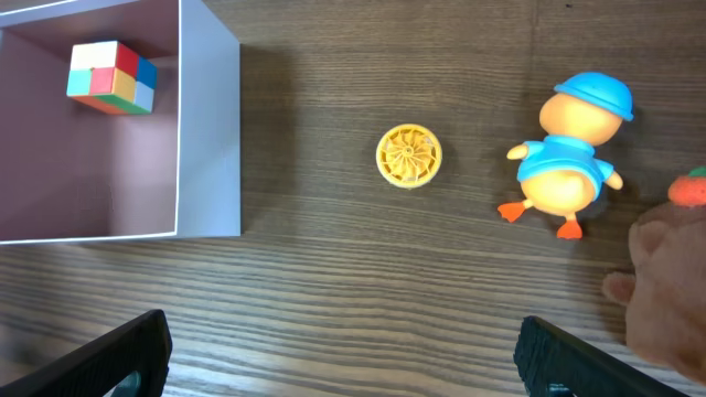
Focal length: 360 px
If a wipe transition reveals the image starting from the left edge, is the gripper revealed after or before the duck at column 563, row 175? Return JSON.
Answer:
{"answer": "before"}
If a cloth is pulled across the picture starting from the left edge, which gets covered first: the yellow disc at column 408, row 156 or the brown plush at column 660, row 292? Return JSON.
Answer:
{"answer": "the yellow disc"}
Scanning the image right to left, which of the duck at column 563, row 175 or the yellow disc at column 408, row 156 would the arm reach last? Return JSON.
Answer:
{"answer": "the yellow disc"}
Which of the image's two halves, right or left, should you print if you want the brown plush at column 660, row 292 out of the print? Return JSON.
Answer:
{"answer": "left"}
